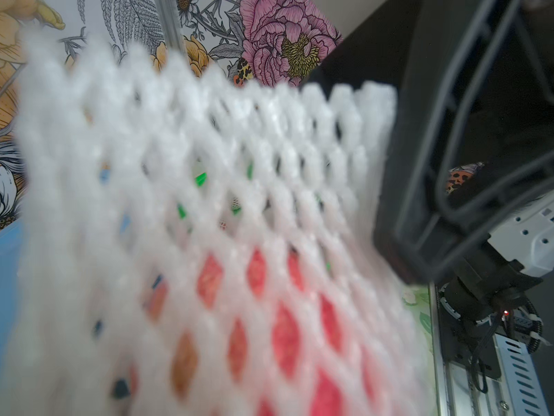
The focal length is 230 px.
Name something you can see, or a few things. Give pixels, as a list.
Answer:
- blurred net (206, 188)

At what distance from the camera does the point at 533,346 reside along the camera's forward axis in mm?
409

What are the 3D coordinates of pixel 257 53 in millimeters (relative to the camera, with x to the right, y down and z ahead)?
(-55, -384, 607)

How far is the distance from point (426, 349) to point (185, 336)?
0.47 m

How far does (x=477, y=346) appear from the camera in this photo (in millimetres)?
397

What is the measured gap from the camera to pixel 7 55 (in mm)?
355

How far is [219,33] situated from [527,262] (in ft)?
2.46

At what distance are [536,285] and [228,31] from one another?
0.76 meters

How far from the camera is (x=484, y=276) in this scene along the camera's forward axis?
14.18 inches

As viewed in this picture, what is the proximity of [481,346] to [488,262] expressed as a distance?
13.9cm

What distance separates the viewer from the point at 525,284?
1.136 feet

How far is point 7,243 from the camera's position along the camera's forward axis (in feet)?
1.08

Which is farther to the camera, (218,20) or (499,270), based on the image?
(218,20)

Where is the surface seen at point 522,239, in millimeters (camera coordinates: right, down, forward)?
(310, 37, 324)

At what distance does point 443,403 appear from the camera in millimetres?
359

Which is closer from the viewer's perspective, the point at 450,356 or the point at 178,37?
the point at 450,356

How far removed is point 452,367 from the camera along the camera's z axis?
0.39 m

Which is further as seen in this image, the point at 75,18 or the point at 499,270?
the point at 75,18
